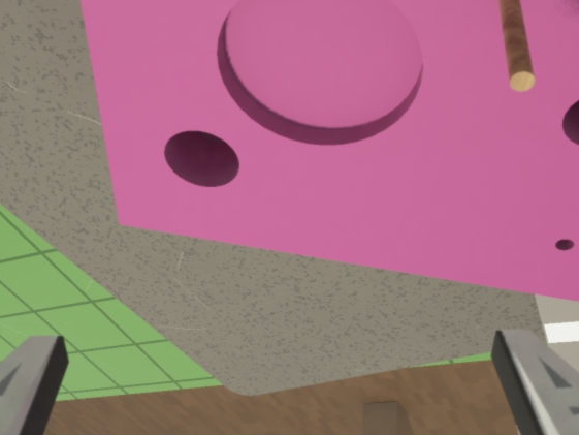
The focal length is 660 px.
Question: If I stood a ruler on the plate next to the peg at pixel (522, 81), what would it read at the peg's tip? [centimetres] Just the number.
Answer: 3

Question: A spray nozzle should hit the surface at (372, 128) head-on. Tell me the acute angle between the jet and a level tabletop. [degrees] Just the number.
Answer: 1

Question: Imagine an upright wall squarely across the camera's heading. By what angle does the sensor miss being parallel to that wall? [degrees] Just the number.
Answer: 41

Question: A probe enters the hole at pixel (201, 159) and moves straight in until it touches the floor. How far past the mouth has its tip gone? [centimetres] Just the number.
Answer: 2

